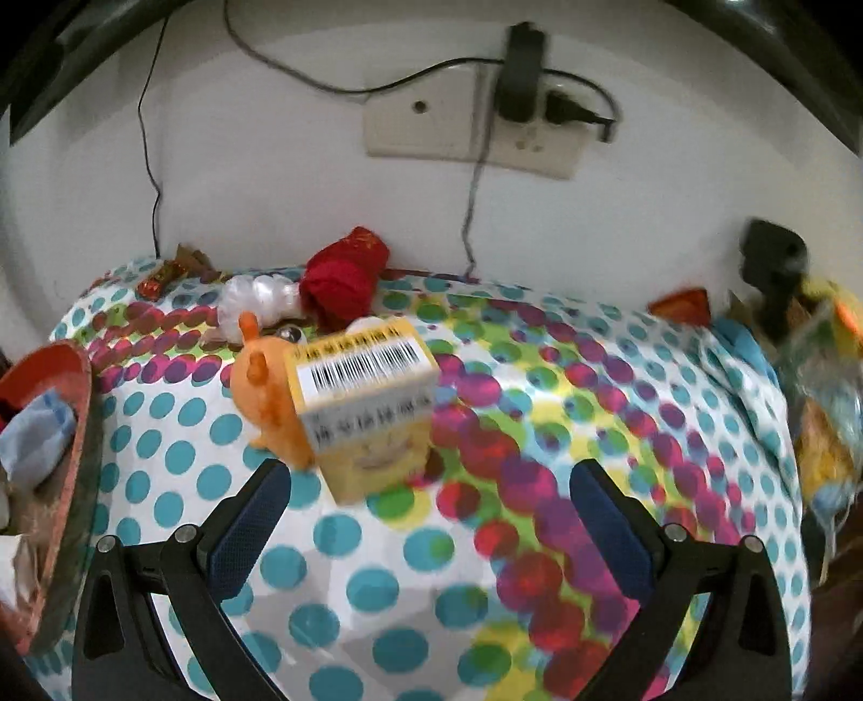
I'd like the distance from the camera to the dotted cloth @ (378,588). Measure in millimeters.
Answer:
Its depth is about 131 millimeters.
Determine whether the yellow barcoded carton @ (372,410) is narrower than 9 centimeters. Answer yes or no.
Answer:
yes
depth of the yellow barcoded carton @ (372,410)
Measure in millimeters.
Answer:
I'd estimate 112 millimeters.
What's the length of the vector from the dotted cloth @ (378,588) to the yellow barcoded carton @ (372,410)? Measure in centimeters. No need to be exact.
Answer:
About 9 centimeters apart.
